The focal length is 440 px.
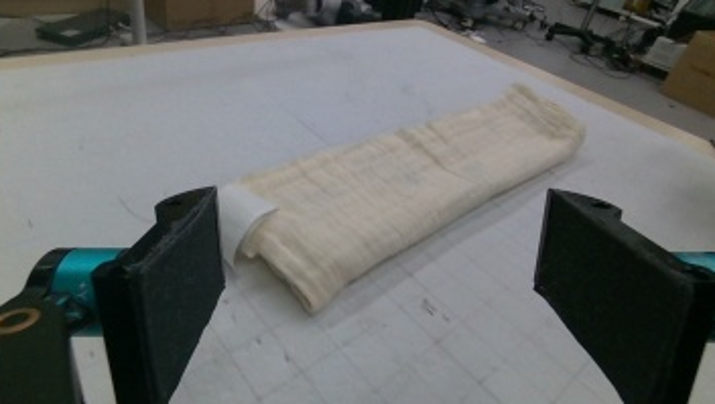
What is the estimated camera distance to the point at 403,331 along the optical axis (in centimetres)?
20.5

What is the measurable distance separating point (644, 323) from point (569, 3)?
471.2 cm

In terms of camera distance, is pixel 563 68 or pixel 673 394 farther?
pixel 563 68

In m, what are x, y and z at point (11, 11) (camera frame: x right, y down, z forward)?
(-1.659, -0.915, 2.002)

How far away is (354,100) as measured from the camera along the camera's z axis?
15.40 inches

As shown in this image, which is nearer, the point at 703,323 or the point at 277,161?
the point at 703,323

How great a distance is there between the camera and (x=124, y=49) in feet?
1.375

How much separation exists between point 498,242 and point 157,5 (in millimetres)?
2421

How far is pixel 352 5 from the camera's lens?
249.2cm

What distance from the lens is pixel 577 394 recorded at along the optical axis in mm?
196

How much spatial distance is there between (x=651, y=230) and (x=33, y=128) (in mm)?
418

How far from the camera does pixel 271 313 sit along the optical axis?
199 mm

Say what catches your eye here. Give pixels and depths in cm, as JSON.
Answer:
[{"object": "towel", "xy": [403, 197], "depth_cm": 25.2}]

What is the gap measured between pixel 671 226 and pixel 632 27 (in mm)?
3832

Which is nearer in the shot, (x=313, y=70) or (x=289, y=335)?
(x=289, y=335)

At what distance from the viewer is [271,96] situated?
0.370 metres

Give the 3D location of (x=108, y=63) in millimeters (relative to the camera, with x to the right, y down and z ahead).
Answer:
(-215, -119, 367)

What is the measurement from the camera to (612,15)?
12.559ft
